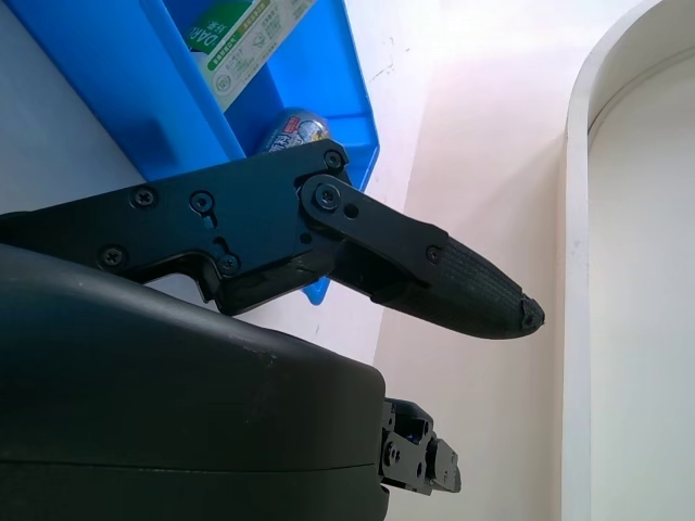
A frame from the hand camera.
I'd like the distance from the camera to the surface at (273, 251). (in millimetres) about 85 millimetres
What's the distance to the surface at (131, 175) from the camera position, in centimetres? about 20.1 centimetres
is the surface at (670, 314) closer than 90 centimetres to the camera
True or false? true
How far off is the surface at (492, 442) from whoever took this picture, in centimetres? about 59.4 centimetres
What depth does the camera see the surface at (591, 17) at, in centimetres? about 80.3 centimetres
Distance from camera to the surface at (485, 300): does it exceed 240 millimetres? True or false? false
